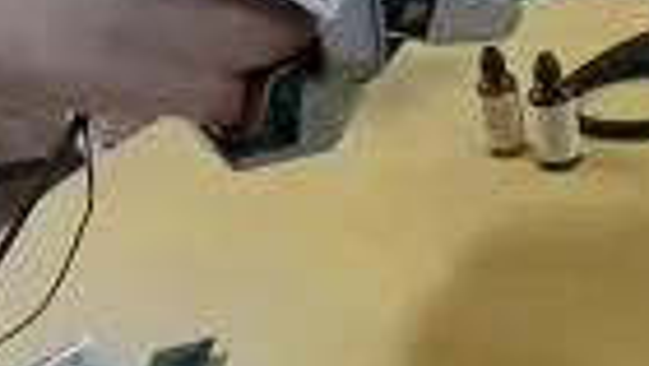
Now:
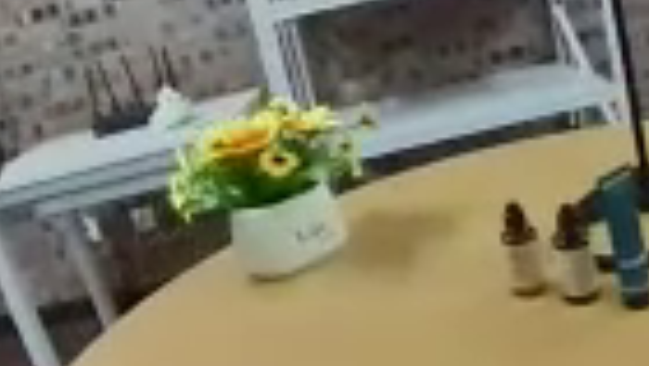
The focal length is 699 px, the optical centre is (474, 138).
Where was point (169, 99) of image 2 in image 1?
out of view
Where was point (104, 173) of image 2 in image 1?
hidden
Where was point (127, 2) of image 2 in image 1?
out of view
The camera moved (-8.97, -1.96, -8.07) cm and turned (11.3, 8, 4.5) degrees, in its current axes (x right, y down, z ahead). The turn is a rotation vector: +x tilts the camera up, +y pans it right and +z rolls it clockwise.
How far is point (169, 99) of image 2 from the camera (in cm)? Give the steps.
Same point in image 1: out of view, so can't triangulate
Estimated depth: about 189.9 cm
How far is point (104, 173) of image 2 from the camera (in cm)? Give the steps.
Same point in image 1: hidden, so can't triangulate
Estimated depth: about 175.2 cm
